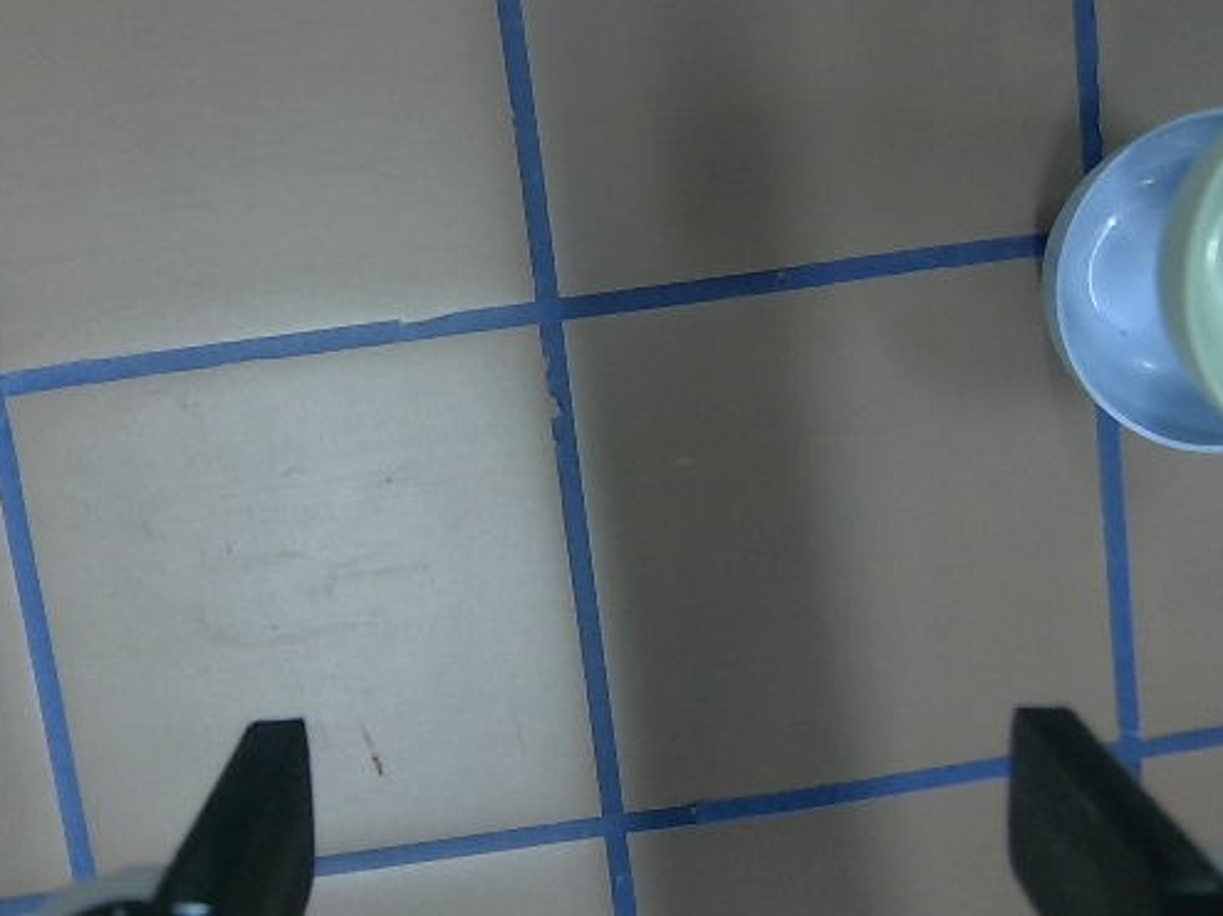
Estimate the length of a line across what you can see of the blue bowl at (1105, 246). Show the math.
Actual size ≈ 12.1 cm
Opposite edges: (1141, 137), (1150, 436)
Size in pixels = √((1150 - 1141)² + (436 - 137)²) = 299 px
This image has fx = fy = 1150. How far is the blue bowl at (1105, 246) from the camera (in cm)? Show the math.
Distance from the camera = focal length × actual size / size in pixels = 1150 × 12.1 / 299 = 46.5 cm
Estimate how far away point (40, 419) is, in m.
0.492
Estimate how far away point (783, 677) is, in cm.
51.9
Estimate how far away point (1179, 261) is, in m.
0.428
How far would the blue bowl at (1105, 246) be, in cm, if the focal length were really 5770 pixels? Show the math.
Distance from the camera = focal length × actual size / size in pixels = 5770 × 12.1 / 299 = 233.5 cm
